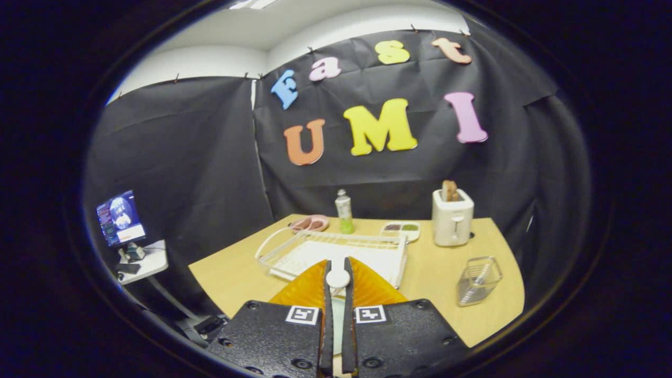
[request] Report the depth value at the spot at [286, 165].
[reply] Roughly 1085 millimetres
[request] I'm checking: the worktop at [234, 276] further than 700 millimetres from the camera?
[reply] No
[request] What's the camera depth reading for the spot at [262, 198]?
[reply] Roughly 1147 millimetres
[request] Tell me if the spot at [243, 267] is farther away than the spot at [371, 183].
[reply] No
